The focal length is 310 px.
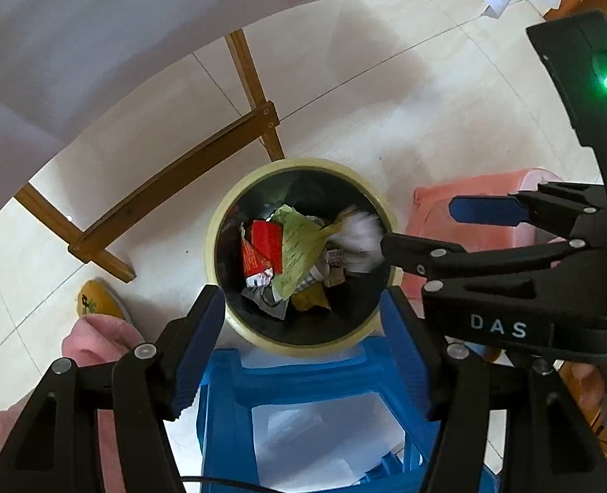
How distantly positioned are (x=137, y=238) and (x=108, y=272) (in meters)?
0.111

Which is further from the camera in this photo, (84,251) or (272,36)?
(272,36)

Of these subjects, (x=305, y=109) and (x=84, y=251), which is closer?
(x=84, y=251)

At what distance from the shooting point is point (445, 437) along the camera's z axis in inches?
2.03

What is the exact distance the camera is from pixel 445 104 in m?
0.775

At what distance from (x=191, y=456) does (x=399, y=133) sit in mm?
987

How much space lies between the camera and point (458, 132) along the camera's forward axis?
2.521 ft

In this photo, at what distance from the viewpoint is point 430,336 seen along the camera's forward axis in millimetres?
88

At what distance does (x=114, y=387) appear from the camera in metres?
0.063

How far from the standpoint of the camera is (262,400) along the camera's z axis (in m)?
0.511

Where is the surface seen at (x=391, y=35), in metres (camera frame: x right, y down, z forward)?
(0.279, -0.651, 0.779)

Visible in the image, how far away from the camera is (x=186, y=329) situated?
90 mm

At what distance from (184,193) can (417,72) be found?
2.425 ft

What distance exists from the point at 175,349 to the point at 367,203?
1.383ft

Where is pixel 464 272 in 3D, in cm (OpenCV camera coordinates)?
(6.3, 1.1, 11.0)

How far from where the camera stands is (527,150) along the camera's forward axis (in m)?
0.802
